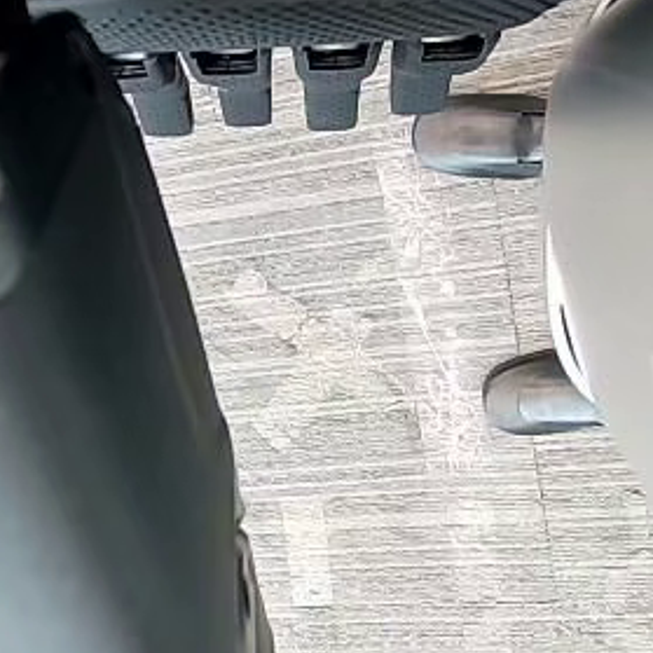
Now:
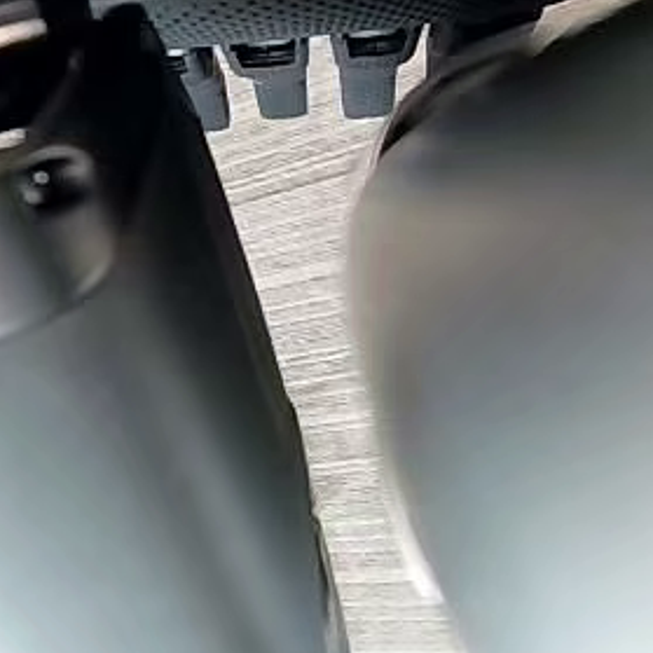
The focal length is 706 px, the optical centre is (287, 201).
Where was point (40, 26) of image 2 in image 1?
moved
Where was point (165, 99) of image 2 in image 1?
on the gripper
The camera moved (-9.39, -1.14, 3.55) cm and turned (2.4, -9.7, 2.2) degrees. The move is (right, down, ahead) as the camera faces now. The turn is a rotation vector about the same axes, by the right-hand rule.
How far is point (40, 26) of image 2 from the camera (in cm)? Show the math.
Same point in image 1: it moved, so can't triangulate
Depth ~ 5.6 cm
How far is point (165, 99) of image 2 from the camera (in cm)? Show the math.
Same point in image 1: it moves with the camera, so can't triangulate
Depth ~ 6.2 cm
